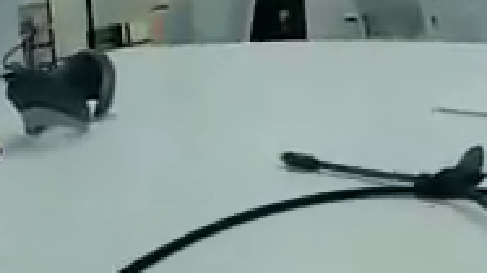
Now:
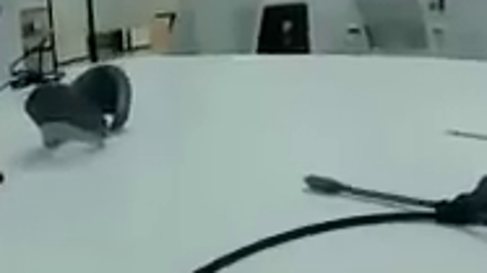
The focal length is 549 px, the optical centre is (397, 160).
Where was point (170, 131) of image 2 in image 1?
[156, 114]
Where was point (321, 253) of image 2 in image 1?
[296, 229]
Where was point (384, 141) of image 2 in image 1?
[370, 119]
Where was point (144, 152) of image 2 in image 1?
[128, 135]
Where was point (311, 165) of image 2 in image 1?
[289, 142]
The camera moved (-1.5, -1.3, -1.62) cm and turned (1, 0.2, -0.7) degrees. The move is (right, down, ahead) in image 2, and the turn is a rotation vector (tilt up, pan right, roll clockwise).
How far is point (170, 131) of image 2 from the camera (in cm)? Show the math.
Same point in image 1: (156, 114)
Lens distortion: too large to triangulate
Estimated depth ≈ 67.3 cm
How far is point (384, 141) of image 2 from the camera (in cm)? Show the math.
Same point in image 1: (370, 119)
Lens distortion: small
With the camera's turn undone = (370, 119) rotated by (-1, -0.2, 0.7) degrees = (369, 128)
Disparity in x = 369 − 384 = -15 px
Pixels from centre = 369 − 397 = -28 px
Depth = (focal length × move right − pixels from centre × move ahead) / disparity = (549 × (-1.5) − (-28) × (-1.62)) / (-15) = (-823.5 − 45.36) / (-15) = -868.86 / (-15) = 57.9 cm
